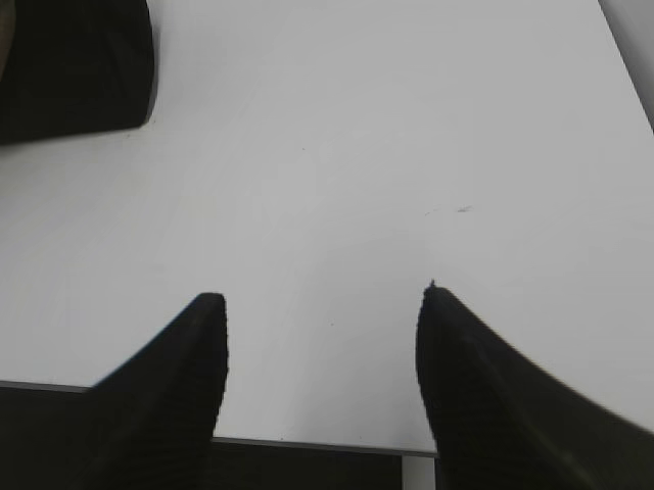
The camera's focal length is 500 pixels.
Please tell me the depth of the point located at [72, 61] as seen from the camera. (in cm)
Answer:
37.6
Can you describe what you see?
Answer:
I see a mostly bare white surface with a few small dark marks on it, a black object at its upper left corner, and my two dark gripper fingers at the bottom.
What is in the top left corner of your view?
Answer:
It's a black object with a smooth, dark side, only partly in view, and I can't tell exactly what it is.
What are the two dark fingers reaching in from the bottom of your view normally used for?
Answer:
Gripping and holding objects.
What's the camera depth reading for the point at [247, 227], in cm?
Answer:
37.3
